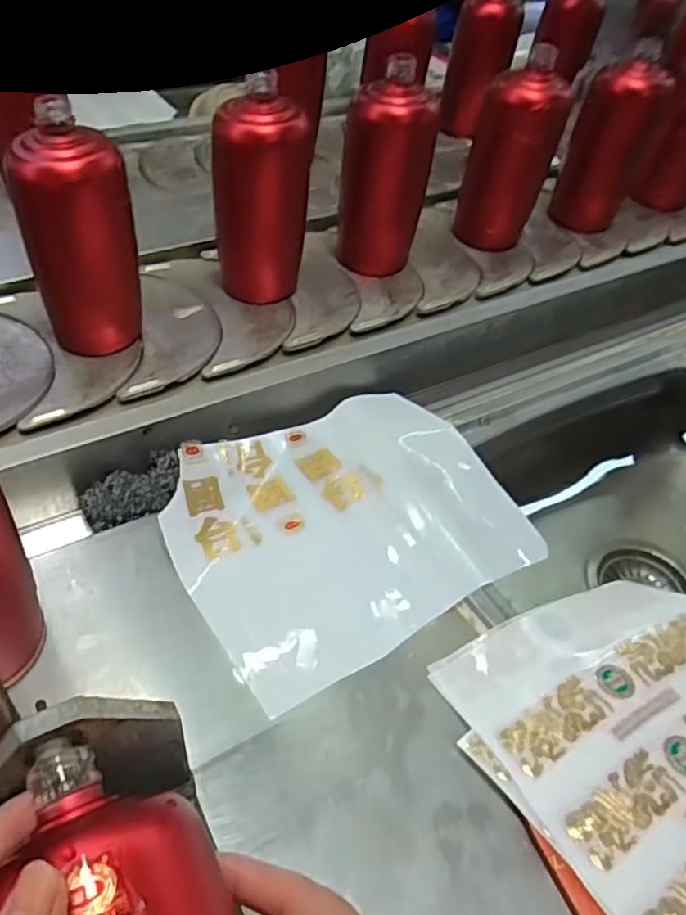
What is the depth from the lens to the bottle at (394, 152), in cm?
62.6
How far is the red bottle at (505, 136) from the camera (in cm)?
68.2
